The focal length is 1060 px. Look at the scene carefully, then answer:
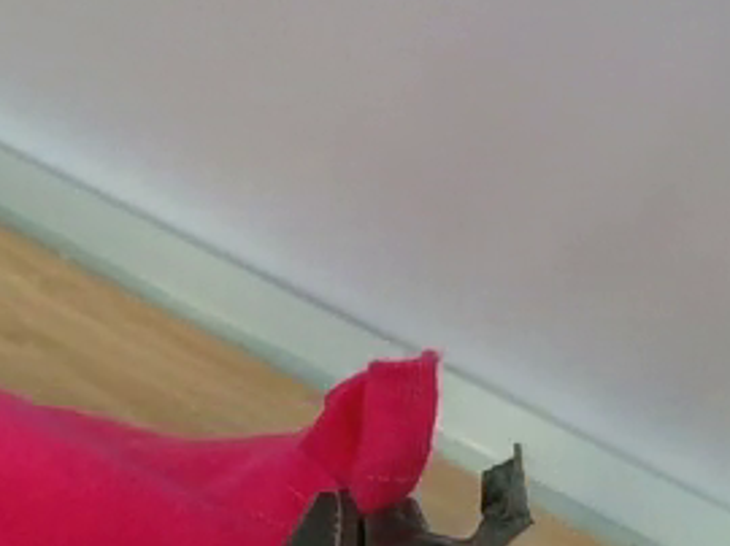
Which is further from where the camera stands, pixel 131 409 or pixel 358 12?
pixel 131 409

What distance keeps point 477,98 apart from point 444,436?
0.10 m

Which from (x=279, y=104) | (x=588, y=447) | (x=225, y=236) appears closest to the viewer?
(x=279, y=104)

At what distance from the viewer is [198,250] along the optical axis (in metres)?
0.34

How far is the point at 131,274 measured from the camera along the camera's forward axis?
342 millimetres

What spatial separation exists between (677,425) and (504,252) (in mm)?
71

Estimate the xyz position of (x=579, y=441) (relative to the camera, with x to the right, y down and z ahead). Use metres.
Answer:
(0.064, 0.050, 0.311)

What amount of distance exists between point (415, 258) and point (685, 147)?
3.70 inches

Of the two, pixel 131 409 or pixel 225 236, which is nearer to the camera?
pixel 131 409

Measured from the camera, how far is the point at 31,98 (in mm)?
347

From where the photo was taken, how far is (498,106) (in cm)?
25.0

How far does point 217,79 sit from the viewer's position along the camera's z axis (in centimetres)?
29.4

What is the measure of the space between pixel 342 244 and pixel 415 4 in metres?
0.09

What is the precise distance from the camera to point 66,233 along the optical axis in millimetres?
349

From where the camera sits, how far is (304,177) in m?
0.30

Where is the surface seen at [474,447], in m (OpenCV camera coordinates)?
(0.032, 0.051, 0.308)

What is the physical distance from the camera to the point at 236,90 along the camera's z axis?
0.29 meters

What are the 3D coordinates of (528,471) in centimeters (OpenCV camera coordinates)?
(4.8, 5.8, 30.5)

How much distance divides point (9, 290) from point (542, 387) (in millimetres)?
163

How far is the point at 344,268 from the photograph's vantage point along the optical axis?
324 millimetres

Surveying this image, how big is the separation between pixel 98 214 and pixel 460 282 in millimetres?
125

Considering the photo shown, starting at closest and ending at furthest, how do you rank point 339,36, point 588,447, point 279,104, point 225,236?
point 339,36
point 279,104
point 588,447
point 225,236

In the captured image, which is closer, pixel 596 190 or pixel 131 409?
pixel 596 190
